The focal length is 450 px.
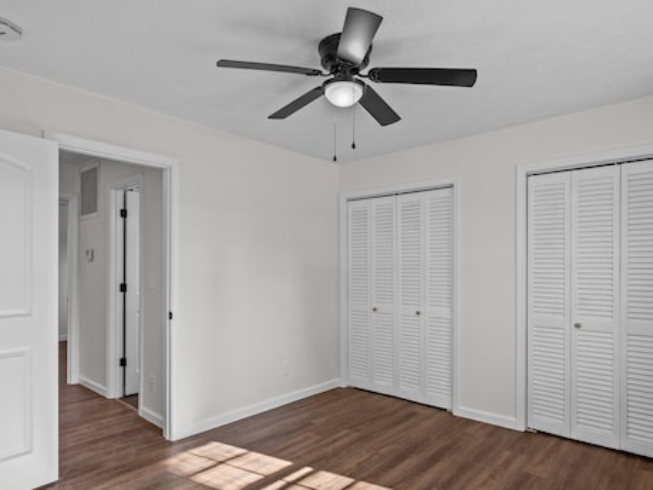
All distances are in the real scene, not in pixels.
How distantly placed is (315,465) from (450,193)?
2.59 metres

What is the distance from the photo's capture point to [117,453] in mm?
3065

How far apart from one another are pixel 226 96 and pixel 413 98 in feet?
4.15

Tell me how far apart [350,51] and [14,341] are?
2.39m

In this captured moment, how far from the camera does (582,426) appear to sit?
334cm

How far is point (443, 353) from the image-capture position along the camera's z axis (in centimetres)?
414

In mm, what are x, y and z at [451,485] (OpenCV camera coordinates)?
(765, 1468, 2690)

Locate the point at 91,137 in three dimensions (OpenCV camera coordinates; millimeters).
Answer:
(-1561, -711, 2953)

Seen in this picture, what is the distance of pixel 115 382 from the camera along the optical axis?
4.35 metres

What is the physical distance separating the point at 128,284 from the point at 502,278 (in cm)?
355

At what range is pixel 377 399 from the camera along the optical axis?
14.5 ft

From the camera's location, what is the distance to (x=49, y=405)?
261 cm

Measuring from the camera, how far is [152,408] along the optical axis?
372cm

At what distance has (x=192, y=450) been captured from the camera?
3159 mm

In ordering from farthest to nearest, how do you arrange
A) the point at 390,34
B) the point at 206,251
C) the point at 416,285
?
the point at 416,285, the point at 206,251, the point at 390,34

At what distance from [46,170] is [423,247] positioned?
3.13 meters

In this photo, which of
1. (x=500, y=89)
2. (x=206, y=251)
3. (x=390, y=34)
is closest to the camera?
(x=390, y=34)

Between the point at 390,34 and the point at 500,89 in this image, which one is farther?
the point at 500,89

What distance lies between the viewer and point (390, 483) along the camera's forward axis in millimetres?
2690

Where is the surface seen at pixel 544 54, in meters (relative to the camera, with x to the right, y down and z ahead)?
(1.19, -1.03, 2.50)

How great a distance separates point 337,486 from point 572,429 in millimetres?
1945

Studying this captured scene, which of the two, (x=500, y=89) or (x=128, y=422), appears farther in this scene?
(x=128, y=422)

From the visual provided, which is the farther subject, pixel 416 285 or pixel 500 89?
pixel 416 285
